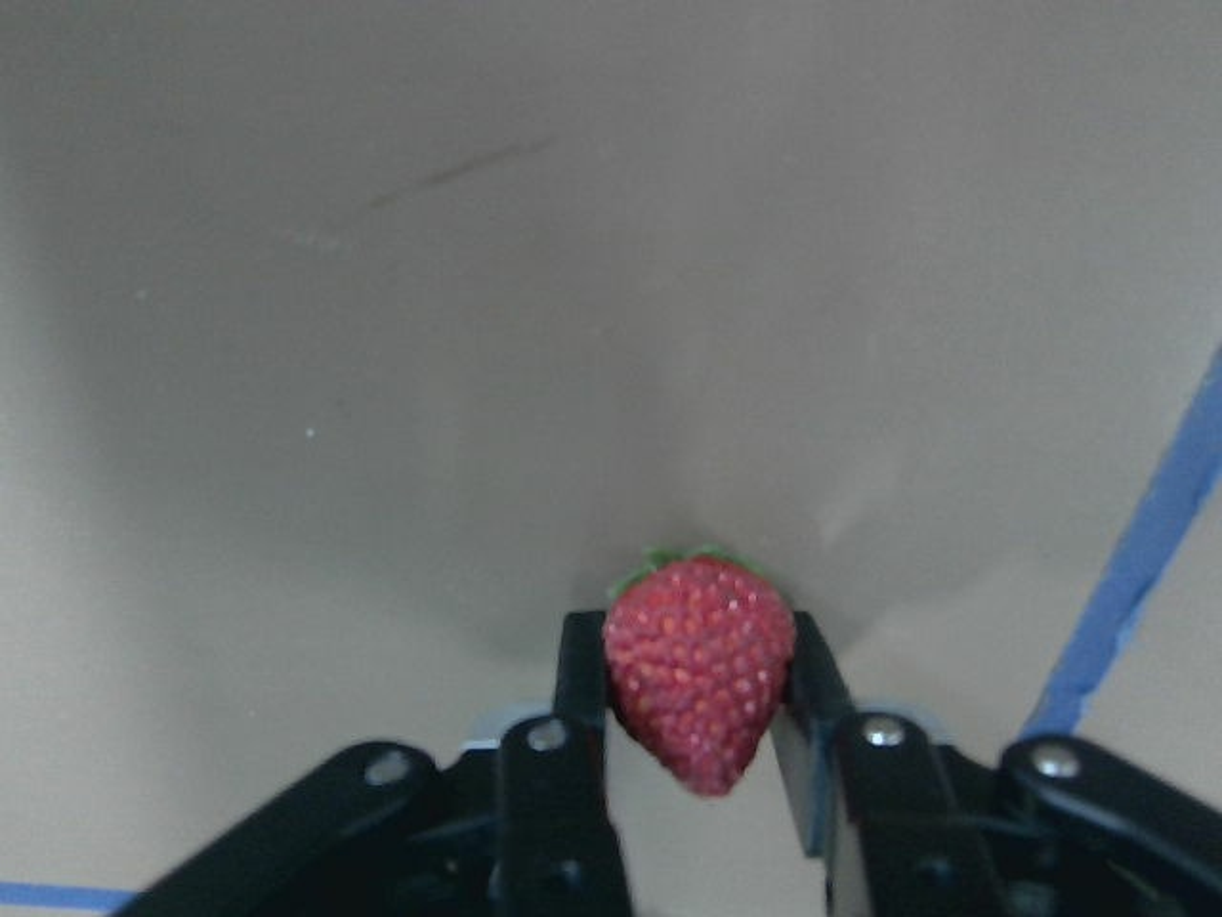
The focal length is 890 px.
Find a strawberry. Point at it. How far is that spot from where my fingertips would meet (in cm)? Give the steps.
Where the fingertips would meet: pixel (689, 673), depth ~ 15.9 cm
Strawberry: pixel (697, 631), depth ~ 13.1 cm
Ahead = object depth - fingertip depth = 13.1 - 15.9 = -2.8 cm
Right of the fingertips ~ -0.1 cm
Down from the fingertips ~ -1.3 cm
Distance = sqrt(ahead**2 + right**2 + down**2) = sqrt((-2.8)**2 + (-0.1)**2 + (-1.3)**2) = 3.1 cm
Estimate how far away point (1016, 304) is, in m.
0.120
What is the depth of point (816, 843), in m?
0.126
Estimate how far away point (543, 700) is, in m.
0.164
